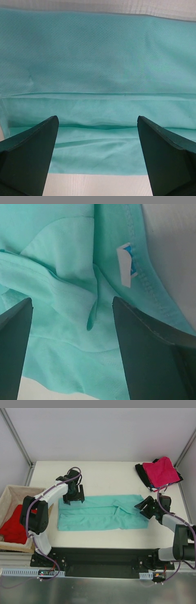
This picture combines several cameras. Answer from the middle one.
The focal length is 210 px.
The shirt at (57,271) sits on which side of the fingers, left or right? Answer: Left.
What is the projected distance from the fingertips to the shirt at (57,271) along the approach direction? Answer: 0.050 m.
